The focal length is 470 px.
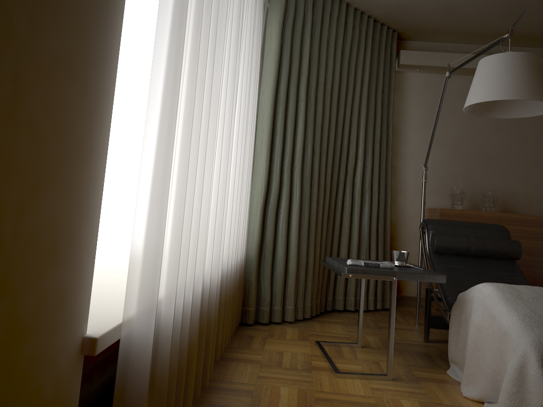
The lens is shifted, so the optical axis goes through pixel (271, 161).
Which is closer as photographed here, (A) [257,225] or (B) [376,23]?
(A) [257,225]

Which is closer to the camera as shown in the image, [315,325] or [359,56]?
[315,325]

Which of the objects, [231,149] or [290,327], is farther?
[290,327]

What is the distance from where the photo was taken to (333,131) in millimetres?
3652

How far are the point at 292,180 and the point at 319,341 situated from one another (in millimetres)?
1091

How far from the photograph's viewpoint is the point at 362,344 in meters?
2.86

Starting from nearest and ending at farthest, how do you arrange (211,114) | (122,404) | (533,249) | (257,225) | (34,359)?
(34,359) < (122,404) < (211,114) < (257,225) < (533,249)

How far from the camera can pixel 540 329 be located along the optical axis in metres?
1.83

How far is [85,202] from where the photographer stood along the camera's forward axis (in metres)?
0.95

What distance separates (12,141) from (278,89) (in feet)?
8.73

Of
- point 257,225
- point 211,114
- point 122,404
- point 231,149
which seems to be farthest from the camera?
point 257,225

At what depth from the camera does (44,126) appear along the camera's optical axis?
0.78m

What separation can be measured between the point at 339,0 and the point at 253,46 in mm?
1316

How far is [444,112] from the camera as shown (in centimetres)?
438

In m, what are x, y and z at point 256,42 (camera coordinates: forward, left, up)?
(2.84, 0.09, 0.72)

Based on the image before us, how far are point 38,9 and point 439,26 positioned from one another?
393 cm

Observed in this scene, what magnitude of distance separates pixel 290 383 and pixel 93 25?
1.80 m

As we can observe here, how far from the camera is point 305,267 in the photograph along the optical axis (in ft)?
11.0

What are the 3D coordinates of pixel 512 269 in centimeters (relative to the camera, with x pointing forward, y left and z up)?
(304, -157, -70)

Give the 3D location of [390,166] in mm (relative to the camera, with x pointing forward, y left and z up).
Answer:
(4124, -1044, -47)

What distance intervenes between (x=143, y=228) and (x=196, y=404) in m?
1.09

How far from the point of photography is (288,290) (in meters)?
3.24

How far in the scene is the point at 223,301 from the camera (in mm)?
2258
